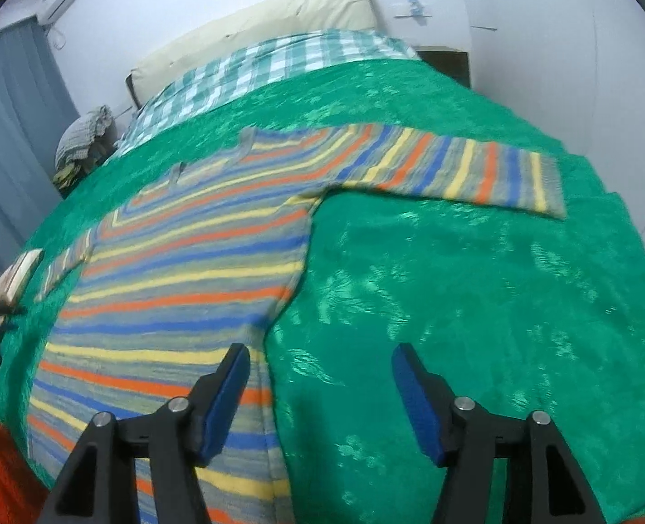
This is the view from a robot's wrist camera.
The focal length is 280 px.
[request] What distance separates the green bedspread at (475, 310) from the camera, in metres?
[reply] The camera is 0.151 m from the green bedspread at (475, 310).
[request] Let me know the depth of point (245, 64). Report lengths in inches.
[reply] 44.1 in.
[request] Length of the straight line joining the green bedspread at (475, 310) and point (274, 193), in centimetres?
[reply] Roughly 23.2 cm in a straight line.
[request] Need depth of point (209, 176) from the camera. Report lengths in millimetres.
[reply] It's roughly 385 mm from the lens.
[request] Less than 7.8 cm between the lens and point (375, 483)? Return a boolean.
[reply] false
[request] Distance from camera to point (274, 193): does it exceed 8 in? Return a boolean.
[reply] true
